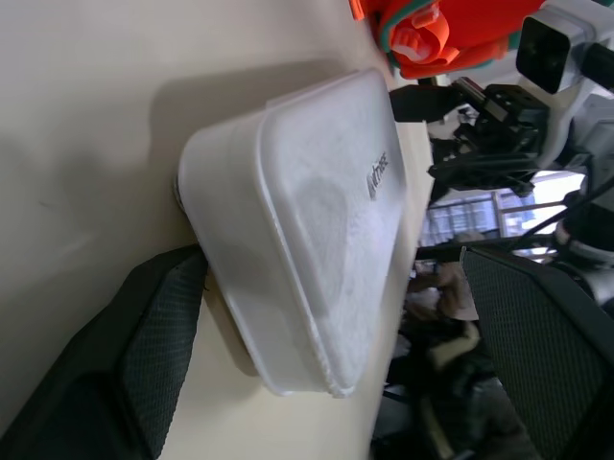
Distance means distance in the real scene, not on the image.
What is the distance between point column 471, row 143 and point column 280, row 170, measured point to point? Reply in plain English.
Answer: About 22.8 cm, straight-line.
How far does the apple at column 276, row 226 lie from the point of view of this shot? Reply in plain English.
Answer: I can't see the apple here.
Which one is closer to the lens, point column 379, row 274 or point column 492, row 89, in this image? Reply in plain English.
Answer: Point column 379, row 274 is in front.
Point to the box, then give the depth in centimetres.
Answer: column 307, row 241, 8.3 cm
